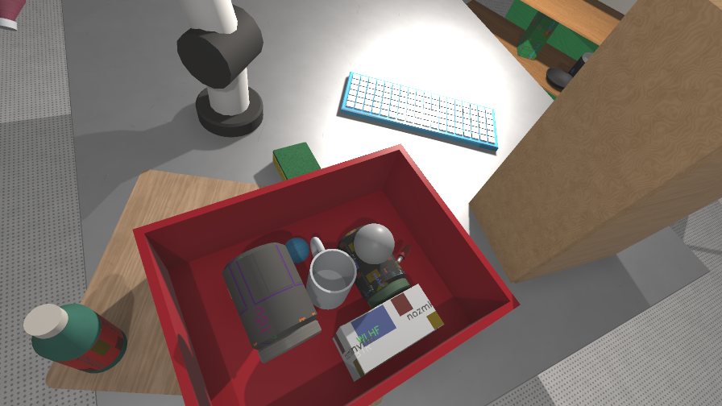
How do the keyboard at (x=420, y=111) and the mug at (x=329, y=275) compare, which is closer to the camera?
A. the mug
B. the keyboard
A. the mug
The jar at (x=271, y=300) closer than the ball at (x=297, y=250)?
A. No
B. Yes
B. Yes
For this image, determine the depth of the point at (x=308, y=341).
A. 1.052 metres
B. 0.515 metres
B. 0.515 metres
Is the point at (x=479, y=329) farther from the camera than the point at (x=53, y=0)?
A. Yes
B. No
B. No
What's the distance from my viewpoint to the point at (x=485, y=229)?
A. 1.183 metres
B. 0.677 metres
B. 0.677 metres
Could you work out the distance between the mug at (x=329, y=275) and the keyboard at (x=420, y=111)?
A. 0.438 metres
B. 0.962 metres
A. 0.438 metres
